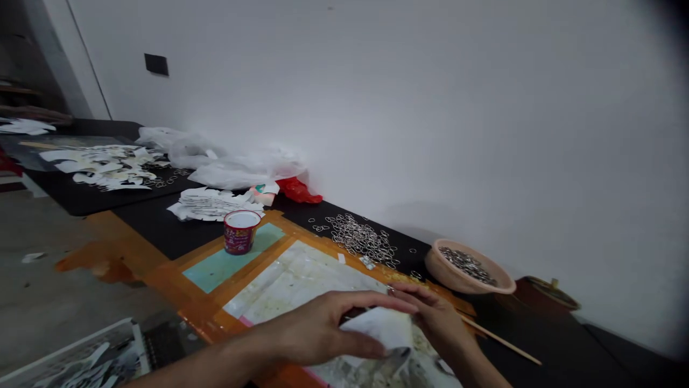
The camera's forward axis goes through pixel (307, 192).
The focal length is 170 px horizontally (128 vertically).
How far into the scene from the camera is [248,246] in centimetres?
39.7

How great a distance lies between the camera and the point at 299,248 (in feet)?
1.515

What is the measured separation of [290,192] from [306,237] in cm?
24.0

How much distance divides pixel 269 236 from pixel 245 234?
138 millimetres

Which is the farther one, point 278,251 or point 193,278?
point 278,251

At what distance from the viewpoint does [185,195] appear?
1.739 feet

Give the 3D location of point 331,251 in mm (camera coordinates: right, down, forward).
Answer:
(67, 221, 478)

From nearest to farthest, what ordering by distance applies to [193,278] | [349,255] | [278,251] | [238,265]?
1. [193,278]
2. [238,265]
3. [278,251]
4. [349,255]

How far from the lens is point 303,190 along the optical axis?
2.207 ft

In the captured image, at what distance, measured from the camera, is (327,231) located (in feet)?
1.836

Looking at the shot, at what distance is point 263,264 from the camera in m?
0.392

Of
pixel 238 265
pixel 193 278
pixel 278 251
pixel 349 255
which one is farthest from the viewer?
pixel 349 255

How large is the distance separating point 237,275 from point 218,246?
0.346 ft

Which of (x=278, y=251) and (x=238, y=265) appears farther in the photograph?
(x=278, y=251)

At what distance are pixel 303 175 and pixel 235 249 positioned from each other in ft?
1.612

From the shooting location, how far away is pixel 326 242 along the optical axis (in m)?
0.508

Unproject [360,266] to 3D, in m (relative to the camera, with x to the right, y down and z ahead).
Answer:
(0.142, 0.263, 0.451)

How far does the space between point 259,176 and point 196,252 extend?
1.264 ft

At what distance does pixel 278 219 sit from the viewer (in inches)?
21.91

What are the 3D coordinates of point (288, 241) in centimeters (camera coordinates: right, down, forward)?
(-5.3, 18.3, 47.7)

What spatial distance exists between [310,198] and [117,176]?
0.651 metres

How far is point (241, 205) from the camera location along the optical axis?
0.544 m
